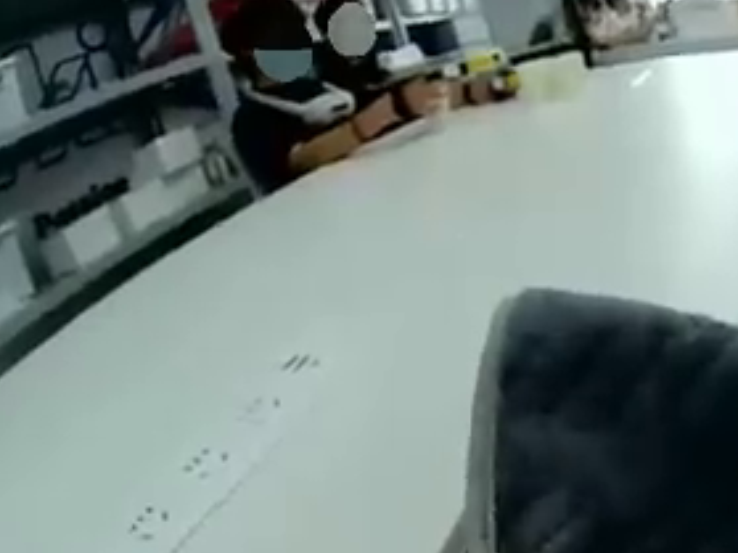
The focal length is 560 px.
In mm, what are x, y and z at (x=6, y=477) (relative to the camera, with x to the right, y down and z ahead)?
(-282, 134, 340)

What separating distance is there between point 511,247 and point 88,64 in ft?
8.99

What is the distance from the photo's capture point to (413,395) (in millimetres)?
246

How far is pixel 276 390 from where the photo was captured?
0.30m

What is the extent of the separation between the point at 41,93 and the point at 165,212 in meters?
0.97

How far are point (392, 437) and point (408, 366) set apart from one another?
2.20 inches

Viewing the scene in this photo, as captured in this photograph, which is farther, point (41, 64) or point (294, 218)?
point (41, 64)

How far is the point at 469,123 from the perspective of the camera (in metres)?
1.07

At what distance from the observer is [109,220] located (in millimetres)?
1980

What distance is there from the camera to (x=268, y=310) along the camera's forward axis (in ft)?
1.41

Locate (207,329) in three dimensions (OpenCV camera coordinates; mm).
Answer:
(-133, 40, 446)

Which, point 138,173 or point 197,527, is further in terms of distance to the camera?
point 138,173

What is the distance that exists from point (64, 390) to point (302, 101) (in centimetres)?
111.2

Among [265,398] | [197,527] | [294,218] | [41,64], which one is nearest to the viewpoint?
[197,527]

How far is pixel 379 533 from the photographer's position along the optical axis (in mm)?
173

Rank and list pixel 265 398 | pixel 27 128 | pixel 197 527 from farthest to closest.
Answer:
pixel 27 128 > pixel 265 398 > pixel 197 527

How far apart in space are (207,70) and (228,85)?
0.12m

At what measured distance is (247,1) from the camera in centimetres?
137.2

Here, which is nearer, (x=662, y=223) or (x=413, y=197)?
(x=662, y=223)

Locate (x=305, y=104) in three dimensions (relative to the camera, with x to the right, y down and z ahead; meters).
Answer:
(-0.173, -0.440, 1.394)

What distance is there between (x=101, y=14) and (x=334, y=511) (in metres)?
3.00

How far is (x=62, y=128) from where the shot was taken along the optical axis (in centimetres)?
225.4

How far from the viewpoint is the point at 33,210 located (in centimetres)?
218.2
